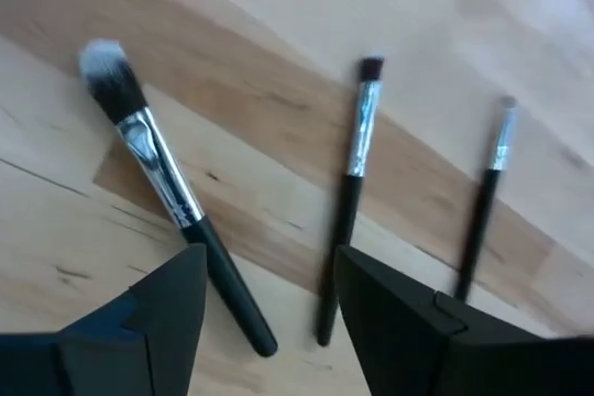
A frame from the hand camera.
the silver collar at (169, 188) distance (gripper tips):
5.5 centimetres
